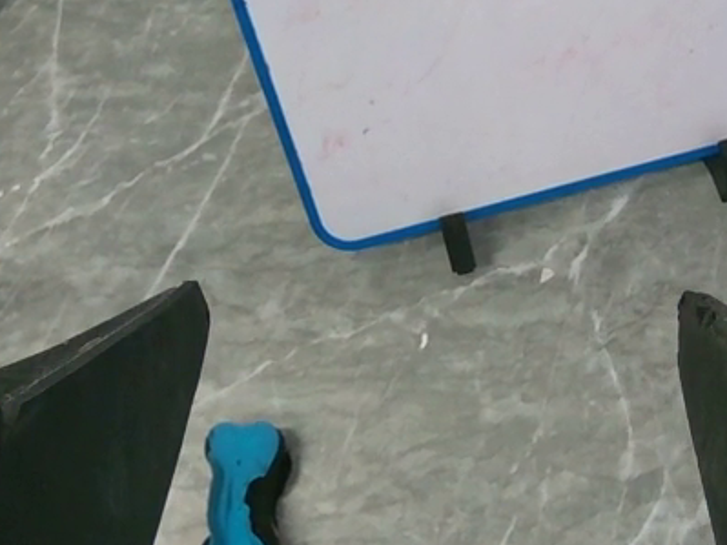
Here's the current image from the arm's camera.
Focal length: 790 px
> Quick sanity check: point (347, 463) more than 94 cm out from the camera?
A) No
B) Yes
A
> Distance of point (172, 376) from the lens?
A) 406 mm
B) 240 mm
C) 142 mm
C
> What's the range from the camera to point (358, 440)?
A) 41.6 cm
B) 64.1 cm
A
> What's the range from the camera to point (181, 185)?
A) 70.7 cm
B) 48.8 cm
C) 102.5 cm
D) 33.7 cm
B
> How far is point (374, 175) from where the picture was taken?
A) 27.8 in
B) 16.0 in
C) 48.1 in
B
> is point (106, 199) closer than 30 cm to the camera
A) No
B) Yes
A
